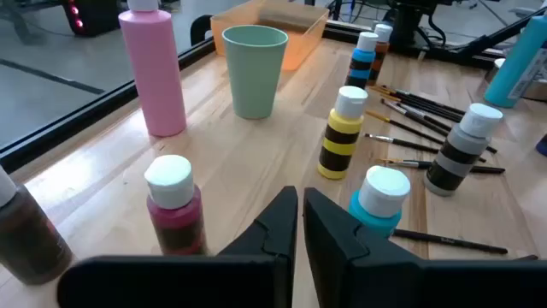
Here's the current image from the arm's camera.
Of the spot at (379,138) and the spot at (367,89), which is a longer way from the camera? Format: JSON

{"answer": "spot at (367,89)"}

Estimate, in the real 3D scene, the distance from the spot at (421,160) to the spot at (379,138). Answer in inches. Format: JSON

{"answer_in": 2.4}

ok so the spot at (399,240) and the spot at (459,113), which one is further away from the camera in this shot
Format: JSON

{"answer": "spot at (459,113)"}

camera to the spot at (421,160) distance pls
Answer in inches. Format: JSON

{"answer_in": 14.2}

